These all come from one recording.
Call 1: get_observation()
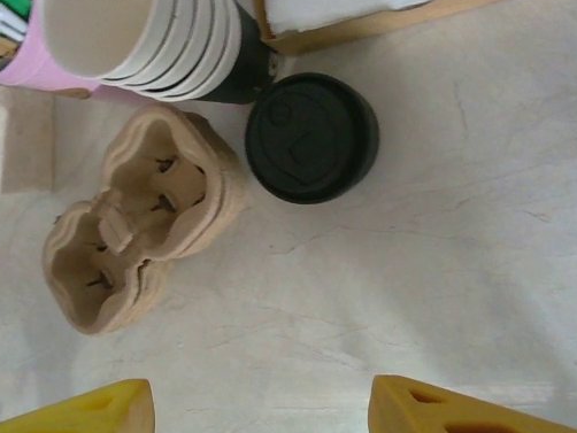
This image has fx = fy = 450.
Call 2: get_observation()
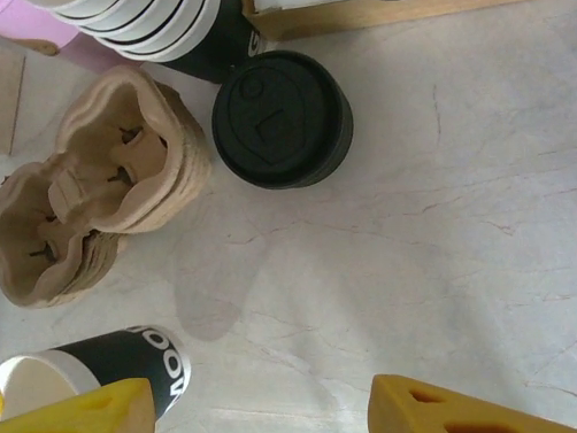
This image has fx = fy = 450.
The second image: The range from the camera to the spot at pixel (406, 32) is 33.4 centimeters.
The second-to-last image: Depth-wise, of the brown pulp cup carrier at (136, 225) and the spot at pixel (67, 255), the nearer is the brown pulp cup carrier at (136, 225).
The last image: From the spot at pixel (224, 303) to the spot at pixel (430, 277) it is 16.6 centimeters.
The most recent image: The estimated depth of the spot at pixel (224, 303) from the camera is 38.0 centimeters.
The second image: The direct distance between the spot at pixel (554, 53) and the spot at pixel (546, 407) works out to 22.7 centimeters.
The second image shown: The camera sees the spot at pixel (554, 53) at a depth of 30.3 centimeters.
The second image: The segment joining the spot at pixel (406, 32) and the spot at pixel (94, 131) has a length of 24.5 centimeters.
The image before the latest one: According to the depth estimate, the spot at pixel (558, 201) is 31.6 centimeters from the camera.
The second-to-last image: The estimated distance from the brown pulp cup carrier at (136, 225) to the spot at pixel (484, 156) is 26.8 centimeters.
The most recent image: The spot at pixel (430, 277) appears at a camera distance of 32.5 centimeters.
